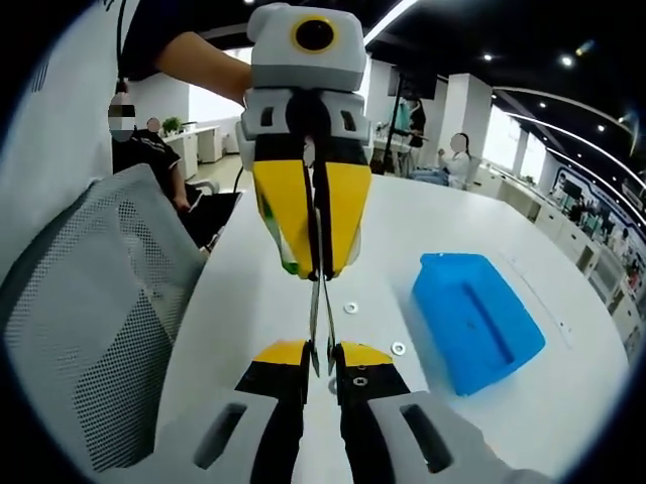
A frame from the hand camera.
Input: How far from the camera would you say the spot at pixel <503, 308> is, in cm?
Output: About 19.5 cm
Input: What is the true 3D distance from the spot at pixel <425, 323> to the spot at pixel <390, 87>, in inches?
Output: About 87.0 in
